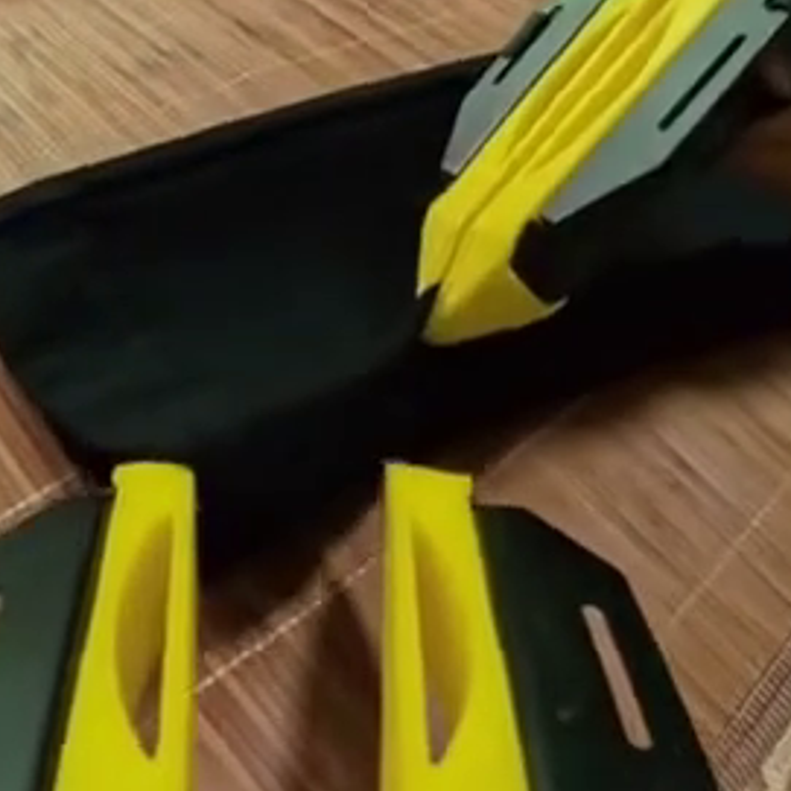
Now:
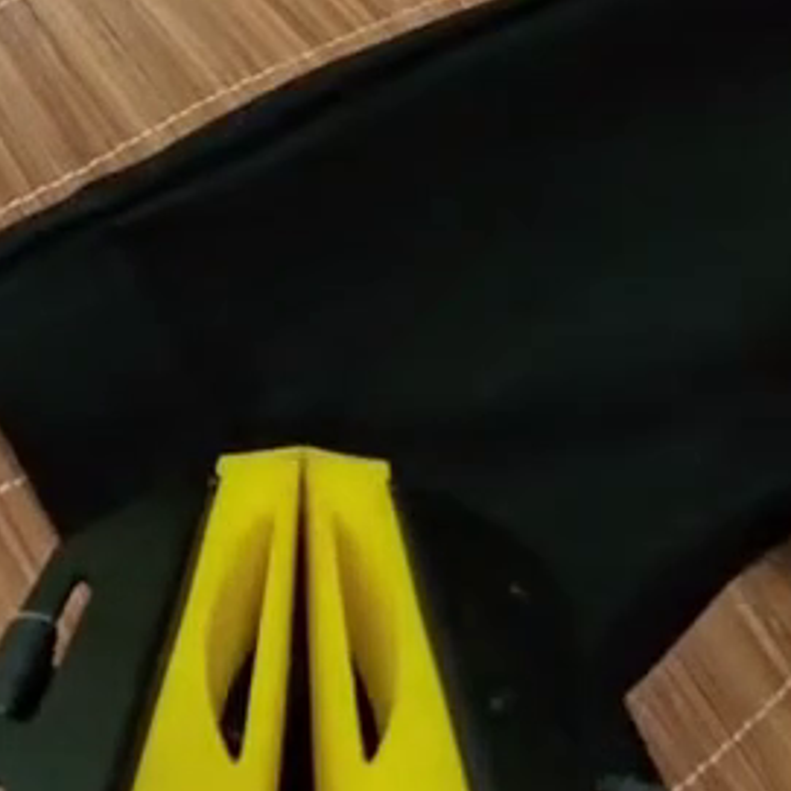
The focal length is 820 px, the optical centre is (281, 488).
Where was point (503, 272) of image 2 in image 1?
[358, 360]
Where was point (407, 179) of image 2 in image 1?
[280, 299]
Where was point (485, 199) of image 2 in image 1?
[342, 310]
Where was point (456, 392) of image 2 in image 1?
[327, 446]
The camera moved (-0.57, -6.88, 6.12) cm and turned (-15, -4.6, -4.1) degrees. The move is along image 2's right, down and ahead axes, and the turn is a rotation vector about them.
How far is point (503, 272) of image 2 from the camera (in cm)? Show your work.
Match in image 1: (358, 360)
Lens distortion: too large to triangulate
Depth ≈ 25.8 cm
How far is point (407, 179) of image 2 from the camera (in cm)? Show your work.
Match in image 1: (280, 299)
Lens distortion: too large to triangulate
Depth ≈ 26.1 cm
